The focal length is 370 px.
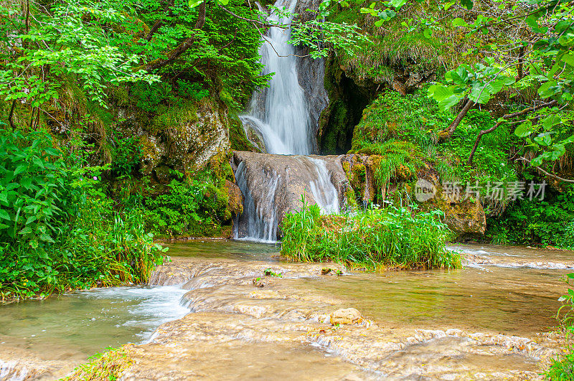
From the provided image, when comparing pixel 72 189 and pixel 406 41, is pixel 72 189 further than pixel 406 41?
No

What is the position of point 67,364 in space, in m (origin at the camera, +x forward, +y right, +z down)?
(2.33, -1.38, 1.09)

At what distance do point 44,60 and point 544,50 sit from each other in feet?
15.0

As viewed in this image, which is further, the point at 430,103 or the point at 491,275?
the point at 430,103

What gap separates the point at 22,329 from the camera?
2977 millimetres

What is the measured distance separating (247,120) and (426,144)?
21.2ft

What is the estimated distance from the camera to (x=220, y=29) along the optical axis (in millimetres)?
9633

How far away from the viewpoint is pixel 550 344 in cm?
226

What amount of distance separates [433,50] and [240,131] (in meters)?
7.23

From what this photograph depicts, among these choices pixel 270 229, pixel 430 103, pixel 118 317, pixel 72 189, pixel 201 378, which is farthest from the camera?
pixel 430 103

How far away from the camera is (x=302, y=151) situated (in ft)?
47.3

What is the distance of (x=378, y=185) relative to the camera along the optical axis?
10539mm

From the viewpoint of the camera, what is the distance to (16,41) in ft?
18.2

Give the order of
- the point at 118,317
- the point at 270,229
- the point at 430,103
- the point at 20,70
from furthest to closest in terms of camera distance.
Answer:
the point at 430,103 > the point at 270,229 > the point at 20,70 > the point at 118,317

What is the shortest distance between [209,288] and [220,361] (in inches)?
73.6

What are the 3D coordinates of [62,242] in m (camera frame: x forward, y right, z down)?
(4.39, -2.64, 0.61)

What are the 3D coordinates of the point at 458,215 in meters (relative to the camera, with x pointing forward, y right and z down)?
(10.70, 4.94, 0.72)

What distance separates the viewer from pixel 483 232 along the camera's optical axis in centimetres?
1073

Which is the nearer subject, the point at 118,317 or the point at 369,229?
the point at 118,317

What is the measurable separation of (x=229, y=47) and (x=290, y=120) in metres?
5.24

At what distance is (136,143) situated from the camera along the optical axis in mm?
9320

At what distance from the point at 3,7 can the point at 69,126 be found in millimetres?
2713

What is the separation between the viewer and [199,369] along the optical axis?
2.04m
